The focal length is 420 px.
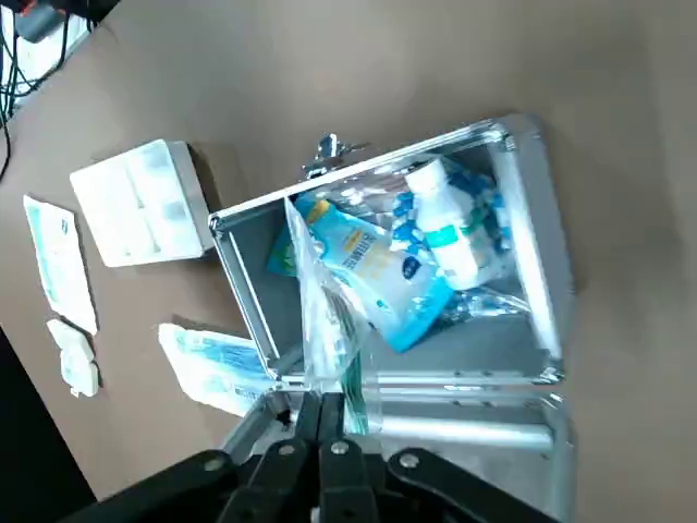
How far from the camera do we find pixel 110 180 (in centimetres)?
57.6

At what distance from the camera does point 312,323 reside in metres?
0.17

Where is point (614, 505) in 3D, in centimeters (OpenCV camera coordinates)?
(24.6, 22.5, 38.9)

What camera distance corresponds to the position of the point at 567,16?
0.930 ft

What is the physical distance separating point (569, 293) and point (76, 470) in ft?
4.72

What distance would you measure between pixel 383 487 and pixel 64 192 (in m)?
0.78

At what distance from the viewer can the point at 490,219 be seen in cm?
31.4

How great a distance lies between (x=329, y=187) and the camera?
1.215 feet

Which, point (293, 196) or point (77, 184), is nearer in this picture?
point (293, 196)

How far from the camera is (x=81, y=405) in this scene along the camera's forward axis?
989 millimetres

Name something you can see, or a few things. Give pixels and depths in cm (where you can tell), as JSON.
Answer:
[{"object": "blue packet", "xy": [371, 267], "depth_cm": 37.4}, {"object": "white disinfectant bottle", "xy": [445, 222], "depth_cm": 30.3}, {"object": "clear plastic packet", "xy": [325, 317]}]

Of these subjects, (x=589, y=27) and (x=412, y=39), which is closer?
(x=589, y=27)

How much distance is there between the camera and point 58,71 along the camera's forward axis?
0.59 m

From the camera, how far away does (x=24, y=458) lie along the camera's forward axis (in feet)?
3.73

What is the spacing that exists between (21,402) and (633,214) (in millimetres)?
1445

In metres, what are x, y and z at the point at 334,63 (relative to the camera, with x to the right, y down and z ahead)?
(-0.014, -0.180, 0.378)

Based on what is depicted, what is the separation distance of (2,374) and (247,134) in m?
1.14

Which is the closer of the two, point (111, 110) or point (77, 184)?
point (111, 110)
